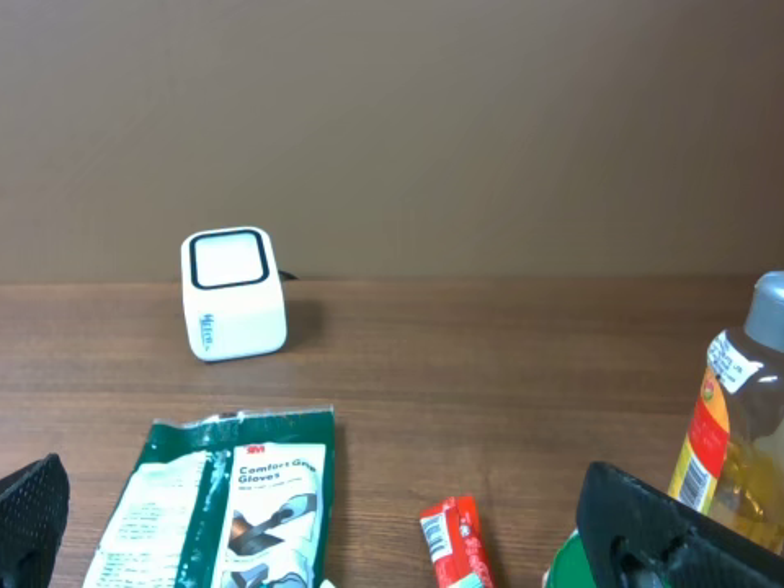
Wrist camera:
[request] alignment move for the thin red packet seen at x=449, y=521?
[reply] Move 2.7 inches right and 6.4 inches down to align with the thin red packet seen at x=449, y=521.
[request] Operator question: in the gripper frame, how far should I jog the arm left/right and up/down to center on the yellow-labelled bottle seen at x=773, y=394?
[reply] To line the gripper up with the yellow-labelled bottle seen at x=773, y=394 in its own frame, it should move 7.2 inches right and 2.2 inches down.
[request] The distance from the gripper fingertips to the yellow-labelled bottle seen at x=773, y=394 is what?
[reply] About 8.7 inches.
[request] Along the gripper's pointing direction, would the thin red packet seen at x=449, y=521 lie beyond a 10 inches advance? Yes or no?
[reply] No.
